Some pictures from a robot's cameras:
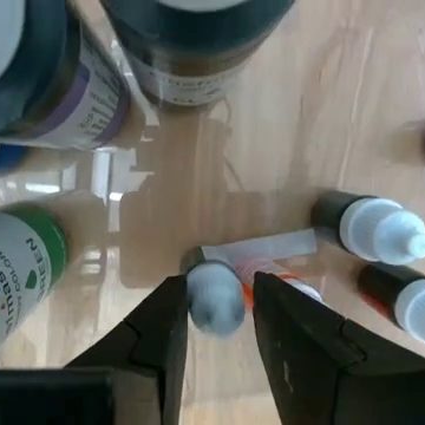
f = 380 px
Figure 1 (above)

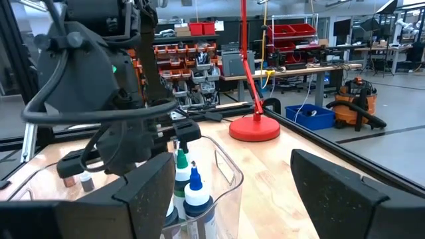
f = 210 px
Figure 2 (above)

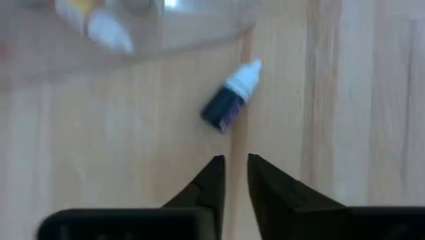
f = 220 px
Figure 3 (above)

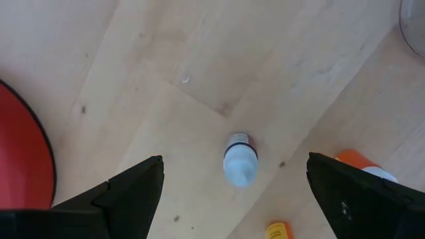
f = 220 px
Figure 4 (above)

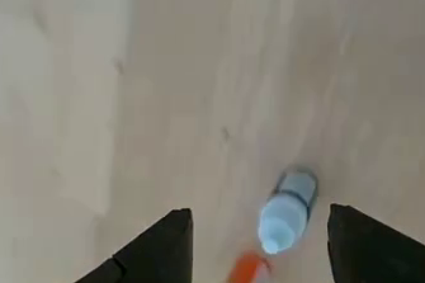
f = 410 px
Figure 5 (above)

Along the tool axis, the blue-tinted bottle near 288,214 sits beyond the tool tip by 4 centimeters.
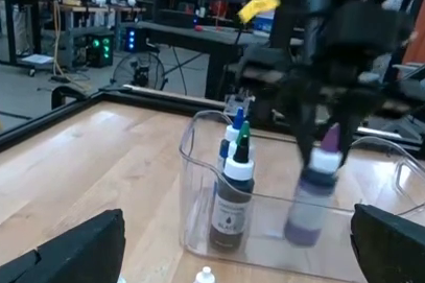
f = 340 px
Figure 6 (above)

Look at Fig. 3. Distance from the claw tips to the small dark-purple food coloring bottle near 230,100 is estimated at 4 centimeters.
